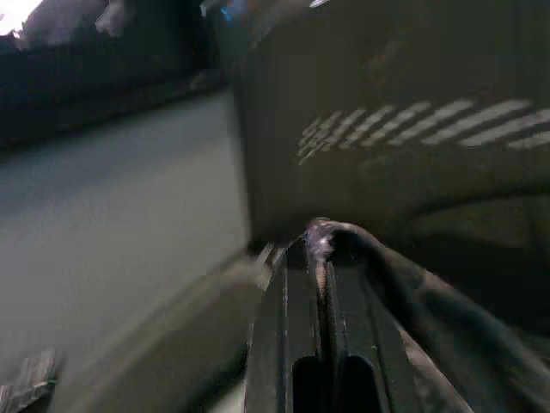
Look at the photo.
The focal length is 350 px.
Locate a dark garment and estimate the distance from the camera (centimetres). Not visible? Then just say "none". (412, 292), 9cm
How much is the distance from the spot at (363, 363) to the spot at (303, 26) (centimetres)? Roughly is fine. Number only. 23
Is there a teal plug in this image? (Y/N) N
